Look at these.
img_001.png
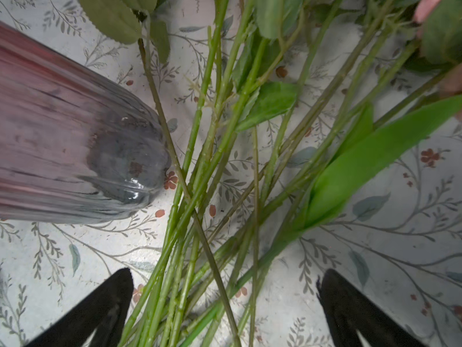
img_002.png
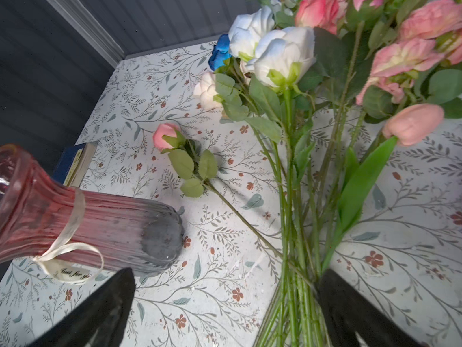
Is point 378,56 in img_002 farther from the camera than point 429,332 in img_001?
yes

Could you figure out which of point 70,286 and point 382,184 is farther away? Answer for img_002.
point 70,286

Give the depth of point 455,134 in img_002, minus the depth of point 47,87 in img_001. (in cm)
14.4

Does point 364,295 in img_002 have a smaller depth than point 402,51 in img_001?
no

